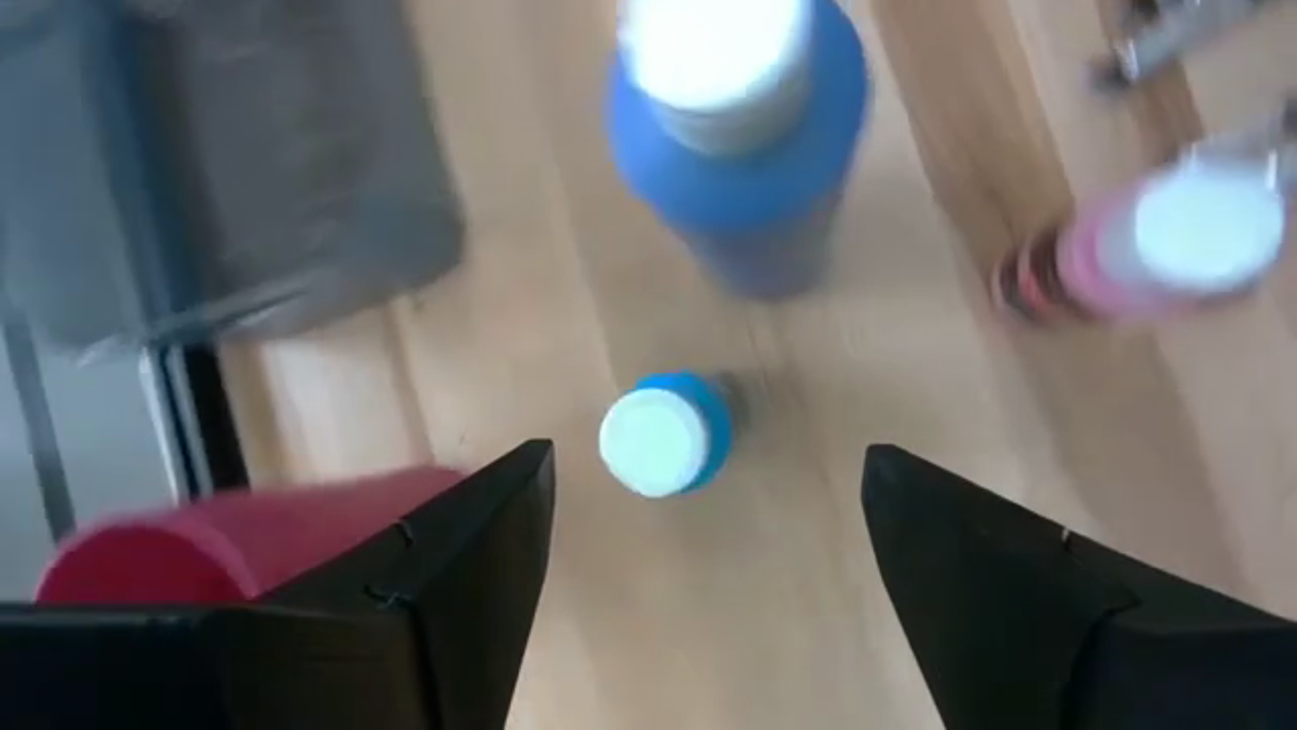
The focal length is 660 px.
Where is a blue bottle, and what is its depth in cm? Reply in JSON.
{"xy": [740, 71], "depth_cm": 9.1}
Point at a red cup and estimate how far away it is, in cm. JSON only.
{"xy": [213, 550], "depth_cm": 15.5}
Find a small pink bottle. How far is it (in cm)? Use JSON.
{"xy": [1172, 244], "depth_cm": 13.6}
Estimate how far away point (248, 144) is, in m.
0.300
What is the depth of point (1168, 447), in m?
0.222
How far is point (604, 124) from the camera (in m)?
0.264
